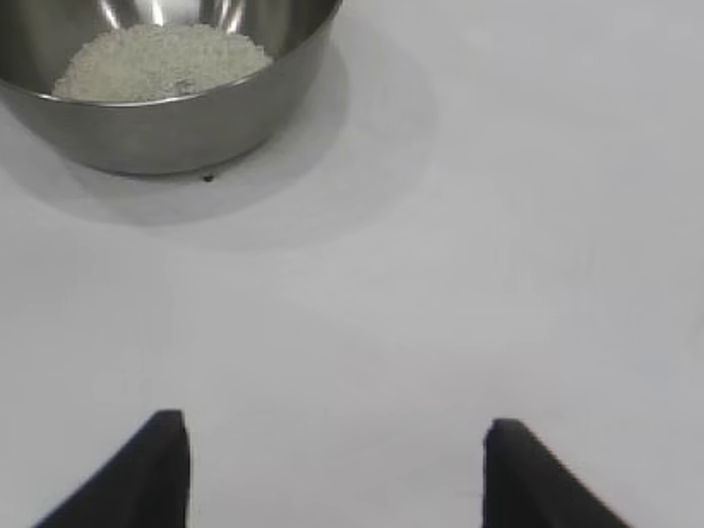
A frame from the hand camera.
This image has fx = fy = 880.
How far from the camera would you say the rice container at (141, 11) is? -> about 51.2 cm
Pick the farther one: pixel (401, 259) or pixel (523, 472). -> pixel (401, 259)
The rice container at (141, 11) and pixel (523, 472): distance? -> about 46.5 cm
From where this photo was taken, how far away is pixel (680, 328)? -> about 41.1 cm
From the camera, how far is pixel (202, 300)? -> about 41.8 cm
